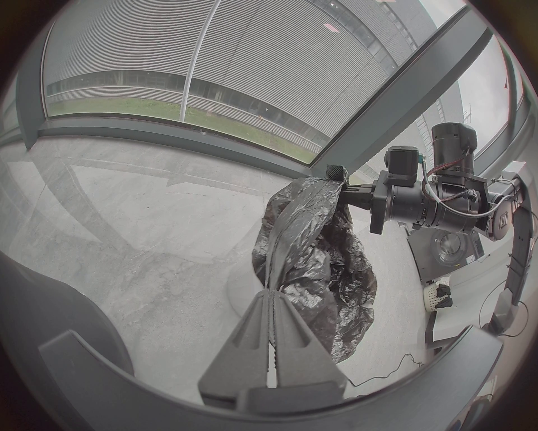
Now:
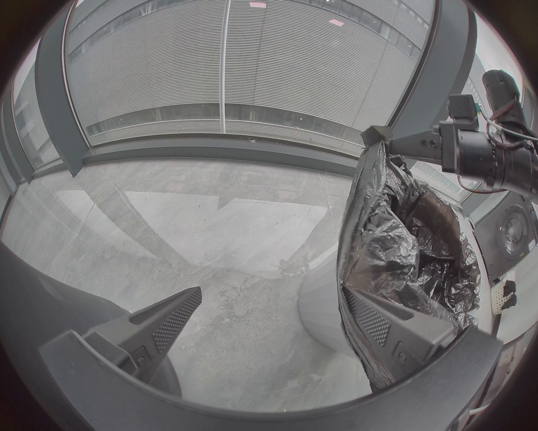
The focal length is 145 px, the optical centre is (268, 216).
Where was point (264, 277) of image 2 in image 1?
[197, 262]
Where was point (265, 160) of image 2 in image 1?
[212, 153]
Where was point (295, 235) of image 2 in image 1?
[228, 227]
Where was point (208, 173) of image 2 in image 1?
[156, 160]
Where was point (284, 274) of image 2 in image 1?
[215, 260]
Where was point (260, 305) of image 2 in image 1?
[193, 286]
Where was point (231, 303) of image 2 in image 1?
[168, 283]
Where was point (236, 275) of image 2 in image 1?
[173, 260]
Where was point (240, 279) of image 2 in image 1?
[177, 263]
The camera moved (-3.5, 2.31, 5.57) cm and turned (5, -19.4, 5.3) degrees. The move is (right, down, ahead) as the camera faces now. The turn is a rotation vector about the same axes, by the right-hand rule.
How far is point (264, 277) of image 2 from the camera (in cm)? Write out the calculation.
In image 1: (197, 262)
Lens distortion: too large to triangulate
Depth ≈ 28.2 cm
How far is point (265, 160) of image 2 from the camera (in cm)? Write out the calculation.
In image 1: (212, 153)
Lens distortion: too large to triangulate
Depth ≈ 47.5 cm
